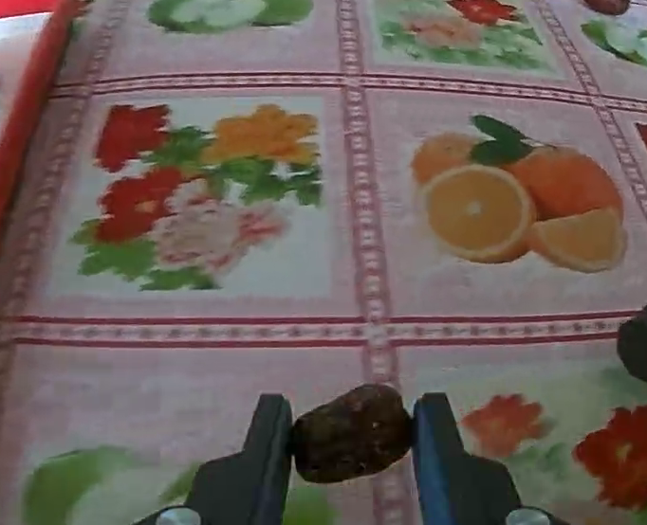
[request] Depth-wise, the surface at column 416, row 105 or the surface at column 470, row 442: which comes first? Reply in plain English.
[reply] Of the surface at column 416, row 105 and the surface at column 470, row 442, the one in front from the camera's view is the surface at column 470, row 442.
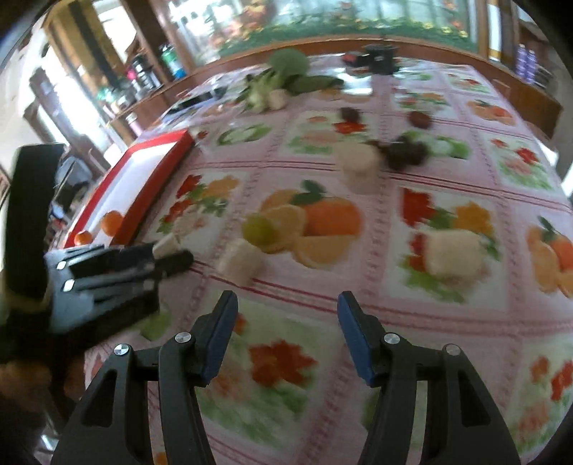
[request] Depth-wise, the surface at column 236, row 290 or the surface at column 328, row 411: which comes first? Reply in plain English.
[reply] Of the surface at column 236, row 290 and the surface at column 328, row 411, the one in front from the camera's view is the surface at column 328, row 411.
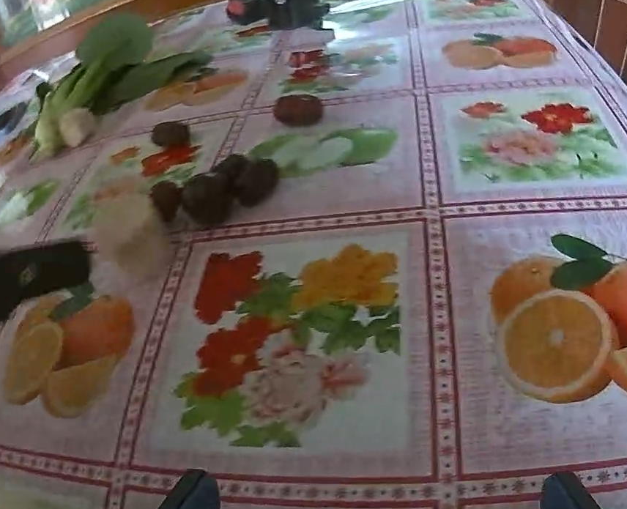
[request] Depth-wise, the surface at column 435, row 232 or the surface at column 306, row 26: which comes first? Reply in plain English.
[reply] Of the surface at column 435, row 232 and the surface at column 306, row 26, the one in front from the camera's view is the surface at column 435, row 232.
